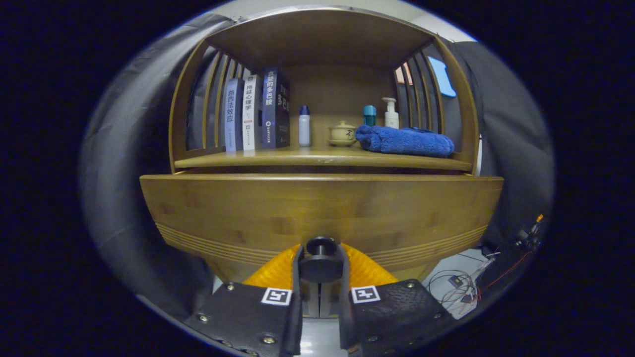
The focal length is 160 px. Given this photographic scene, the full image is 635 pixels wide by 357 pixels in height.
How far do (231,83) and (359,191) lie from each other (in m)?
0.47

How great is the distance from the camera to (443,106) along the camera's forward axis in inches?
9.64

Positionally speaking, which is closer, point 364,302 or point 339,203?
point 364,302

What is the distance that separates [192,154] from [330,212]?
315mm

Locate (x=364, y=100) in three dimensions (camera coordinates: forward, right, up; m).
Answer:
(0.479, 0.152, 0.338)

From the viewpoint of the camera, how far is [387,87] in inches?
17.88

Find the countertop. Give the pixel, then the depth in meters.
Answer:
[278,157], 0.197 meters

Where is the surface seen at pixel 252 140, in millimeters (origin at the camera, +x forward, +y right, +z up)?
(381, -177, 134)

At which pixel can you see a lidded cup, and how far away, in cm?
(342,133), 41.4 cm

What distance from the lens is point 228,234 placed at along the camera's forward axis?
0.14 m

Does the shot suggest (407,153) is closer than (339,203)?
No

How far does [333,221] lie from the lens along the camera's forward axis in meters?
0.14

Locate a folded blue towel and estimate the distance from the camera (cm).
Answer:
(404, 141), 23.7 cm

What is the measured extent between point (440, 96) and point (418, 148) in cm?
19.0

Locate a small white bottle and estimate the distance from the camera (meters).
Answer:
[304, 126], 0.426 meters

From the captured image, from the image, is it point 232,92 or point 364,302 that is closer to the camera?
point 364,302

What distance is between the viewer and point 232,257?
6.05 inches

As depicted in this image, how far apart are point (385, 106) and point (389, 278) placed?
58.6cm

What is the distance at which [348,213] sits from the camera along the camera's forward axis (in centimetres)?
13.3

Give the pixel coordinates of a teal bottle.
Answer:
(369, 115)

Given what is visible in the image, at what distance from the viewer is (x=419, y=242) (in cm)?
14.3

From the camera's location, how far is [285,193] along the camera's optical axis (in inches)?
5.09

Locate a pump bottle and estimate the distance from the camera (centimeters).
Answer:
(391, 113), 41.2 centimeters
